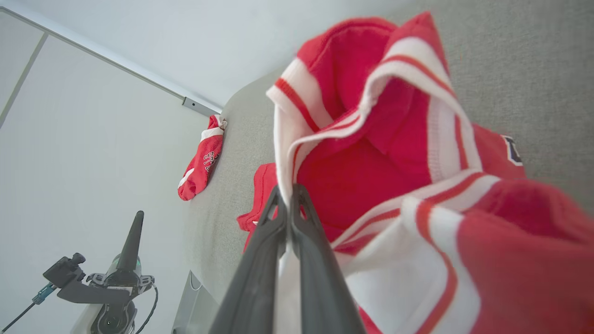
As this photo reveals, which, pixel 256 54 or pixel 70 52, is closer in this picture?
pixel 256 54

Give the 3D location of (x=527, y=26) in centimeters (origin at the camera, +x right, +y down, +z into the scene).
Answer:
(17.4, -10.6, 15.8)

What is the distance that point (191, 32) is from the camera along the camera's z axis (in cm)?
63.3

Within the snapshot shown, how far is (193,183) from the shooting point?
21.04 inches

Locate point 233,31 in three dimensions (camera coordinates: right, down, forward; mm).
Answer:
(-162, -355, 588)

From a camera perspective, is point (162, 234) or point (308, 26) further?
point (162, 234)

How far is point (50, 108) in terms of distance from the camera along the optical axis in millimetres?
776

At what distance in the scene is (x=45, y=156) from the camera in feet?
2.549

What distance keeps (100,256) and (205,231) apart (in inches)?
30.84

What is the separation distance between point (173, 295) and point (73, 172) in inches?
27.52

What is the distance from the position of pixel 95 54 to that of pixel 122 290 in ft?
3.161

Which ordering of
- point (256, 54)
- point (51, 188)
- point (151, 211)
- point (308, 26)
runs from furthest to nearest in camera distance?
point (151, 211), point (51, 188), point (256, 54), point (308, 26)

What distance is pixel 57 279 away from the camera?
283mm

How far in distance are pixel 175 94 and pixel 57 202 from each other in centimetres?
61.2

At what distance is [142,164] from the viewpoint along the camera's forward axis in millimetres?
963

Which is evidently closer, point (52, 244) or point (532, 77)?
point (532, 77)

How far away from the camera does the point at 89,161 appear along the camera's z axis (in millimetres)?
858

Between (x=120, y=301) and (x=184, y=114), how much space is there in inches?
35.59

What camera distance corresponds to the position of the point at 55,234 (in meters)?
0.808

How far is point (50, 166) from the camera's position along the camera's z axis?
78.8 centimetres

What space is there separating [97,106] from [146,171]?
308mm

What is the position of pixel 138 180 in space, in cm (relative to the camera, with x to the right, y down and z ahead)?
(-67.0, 5.6, 95.9)

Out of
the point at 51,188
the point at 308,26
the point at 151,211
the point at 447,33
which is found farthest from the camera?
the point at 151,211
